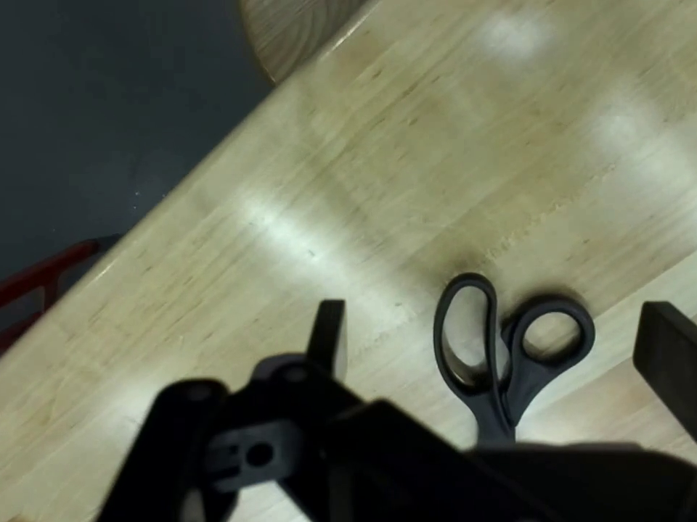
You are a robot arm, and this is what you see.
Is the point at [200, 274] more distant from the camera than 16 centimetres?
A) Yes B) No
A
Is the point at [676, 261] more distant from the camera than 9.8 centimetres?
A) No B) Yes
B
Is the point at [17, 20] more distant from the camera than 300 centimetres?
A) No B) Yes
A
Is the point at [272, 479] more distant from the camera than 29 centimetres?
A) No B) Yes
A
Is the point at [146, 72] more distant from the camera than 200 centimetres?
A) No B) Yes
A
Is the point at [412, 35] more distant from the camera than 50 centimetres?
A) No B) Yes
A
